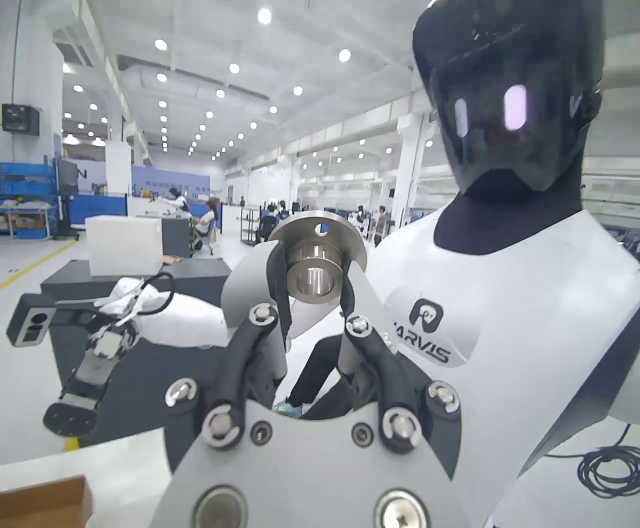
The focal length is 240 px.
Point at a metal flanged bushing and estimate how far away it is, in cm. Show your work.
Pixel: (321, 241)
Endpoints: (306, 211), (336, 296)
Size in the image = √((336 − 306)² + (296 − 211)²) = 90 px
Actual size ≈ 5.1 cm
Distance = focal length × actual size / size in the image = 240 × 5.1 / 90 = 13.6 cm
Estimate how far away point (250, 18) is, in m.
3.641
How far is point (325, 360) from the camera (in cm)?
140.8
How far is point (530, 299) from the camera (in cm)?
19.4
